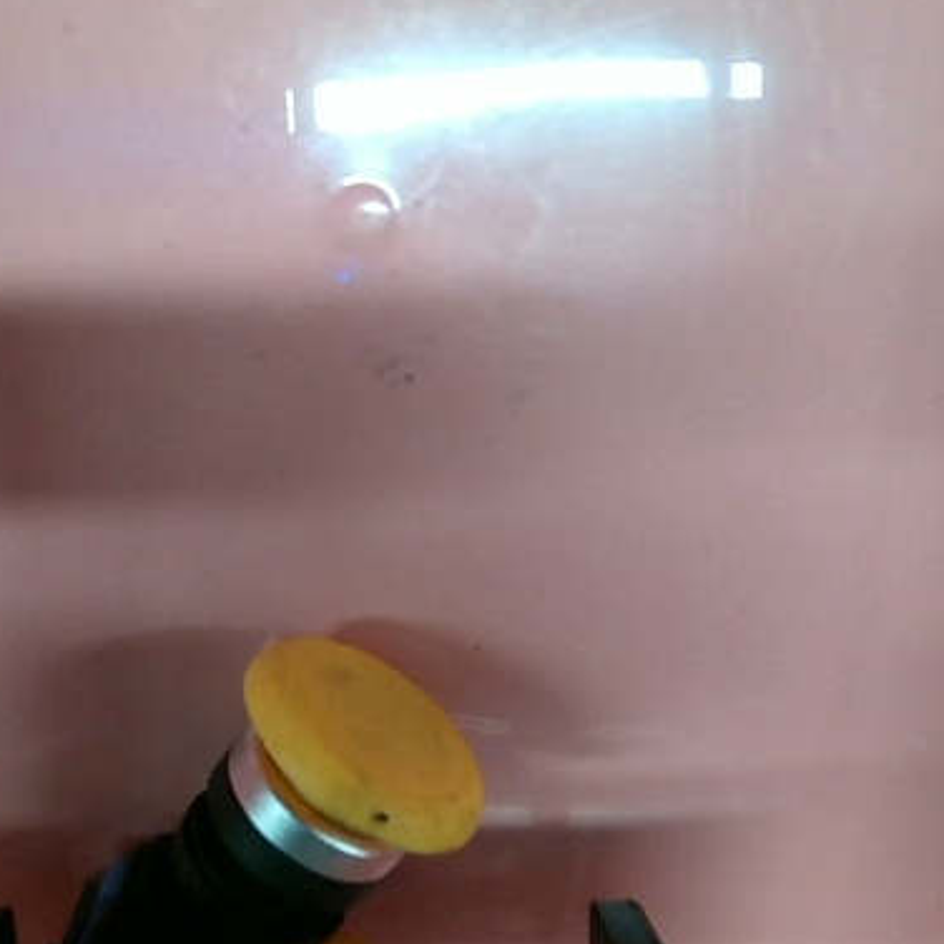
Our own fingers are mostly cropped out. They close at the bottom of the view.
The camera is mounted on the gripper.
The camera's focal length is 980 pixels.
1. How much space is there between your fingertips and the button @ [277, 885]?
3.3 centimeters.
